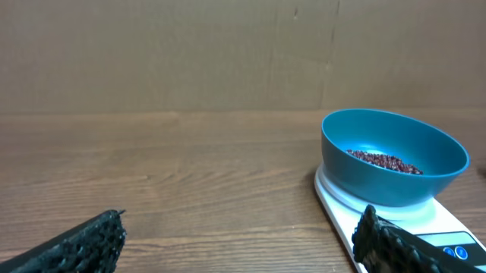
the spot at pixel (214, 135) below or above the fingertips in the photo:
above
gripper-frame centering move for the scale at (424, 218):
right 220 mm; down 148 mm
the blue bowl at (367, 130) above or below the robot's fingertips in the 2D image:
above
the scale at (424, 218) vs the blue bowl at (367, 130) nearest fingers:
scale
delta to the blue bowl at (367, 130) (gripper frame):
right 196 mm; down 89 mm; forward 286 mm
